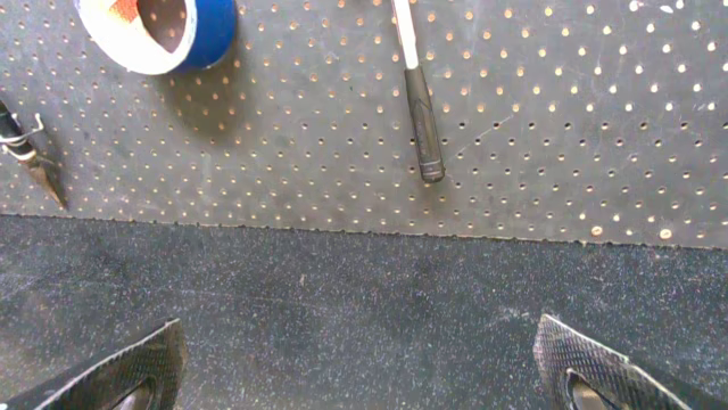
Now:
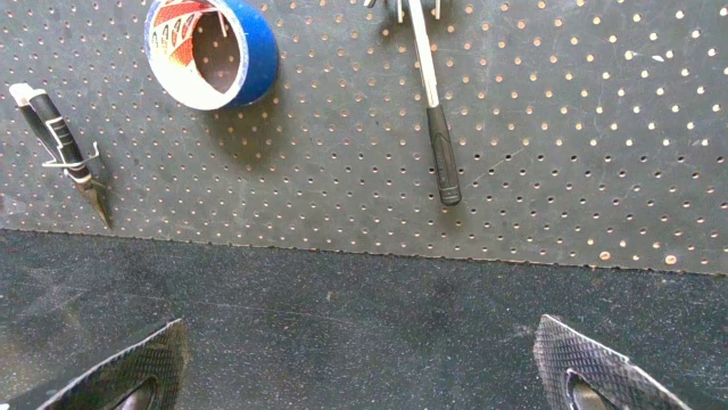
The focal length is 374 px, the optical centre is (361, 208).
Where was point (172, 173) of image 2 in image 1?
[128, 148]
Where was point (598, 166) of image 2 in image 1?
[594, 135]
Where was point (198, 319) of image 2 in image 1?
[160, 308]
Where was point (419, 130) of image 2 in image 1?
[397, 96]
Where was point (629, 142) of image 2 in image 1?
[629, 107]
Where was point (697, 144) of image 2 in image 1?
[703, 108]
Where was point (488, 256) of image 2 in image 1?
[474, 233]
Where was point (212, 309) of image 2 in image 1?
[175, 296]
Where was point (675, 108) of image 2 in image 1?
[681, 68]
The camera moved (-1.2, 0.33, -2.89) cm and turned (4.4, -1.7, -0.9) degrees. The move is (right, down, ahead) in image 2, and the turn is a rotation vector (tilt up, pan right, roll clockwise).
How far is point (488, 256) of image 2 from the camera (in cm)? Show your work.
Same point in image 1: (474, 233)
Lens distortion: small
With the camera's turn undone = (474, 233) rotated by (-4.4, 1.7, 0.9) degrees = (487, 264)
Shift in y = 264 - 256 = 8 px, too small to triangulate
Estimated depth ~ 35.6 cm
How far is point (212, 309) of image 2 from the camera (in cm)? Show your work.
Same point in image 1: (175, 296)
Lens distortion: small
With the camera's turn undone = (175, 296) rotated by (-4.4, 1.7, 0.9) degrees = (183, 323)
Shift in x = 183 - 212 = -29 px
Pixels from centre = 183 - 361 = -178 px
Depth = (focal length * move right - pixels from centre * move ahead) / shift = (374 * (-1.2) - (-178) * (-2.89)) / (-29) = (-448.8 - 514.42) / (-29) = -963.22 / (-29) = 33.2 cm
